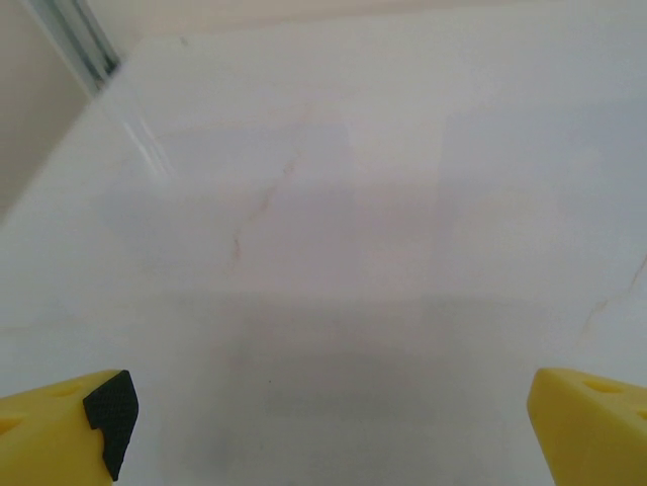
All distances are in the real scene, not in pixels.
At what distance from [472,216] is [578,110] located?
0.396ft

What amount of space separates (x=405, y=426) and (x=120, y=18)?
1.565ft

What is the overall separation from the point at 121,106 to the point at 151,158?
9.3cm

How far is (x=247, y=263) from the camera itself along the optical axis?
0.741 feet

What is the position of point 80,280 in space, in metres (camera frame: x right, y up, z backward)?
(-0.146, -0.023, -0.236)

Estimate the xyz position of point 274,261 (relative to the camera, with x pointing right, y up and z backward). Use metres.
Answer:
(-0.028, -0.011, -0.224)

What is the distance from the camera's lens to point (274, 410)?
174 millimetres

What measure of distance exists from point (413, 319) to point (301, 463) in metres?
0.080

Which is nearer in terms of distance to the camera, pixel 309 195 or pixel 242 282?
pixel 242 282

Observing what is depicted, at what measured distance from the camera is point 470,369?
17.3 cm

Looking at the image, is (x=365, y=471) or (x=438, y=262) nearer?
(x=365, y=471)

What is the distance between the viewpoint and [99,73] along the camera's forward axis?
43.5 cm

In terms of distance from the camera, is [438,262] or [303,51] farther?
[303,51]

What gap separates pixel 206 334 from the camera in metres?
0.202

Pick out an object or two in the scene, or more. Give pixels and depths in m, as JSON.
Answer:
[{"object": "metal rail", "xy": [76, 35], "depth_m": 0.413}]

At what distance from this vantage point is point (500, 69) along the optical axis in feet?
1.001

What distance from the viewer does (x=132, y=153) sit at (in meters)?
0.308

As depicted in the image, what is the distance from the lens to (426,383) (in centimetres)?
17.2
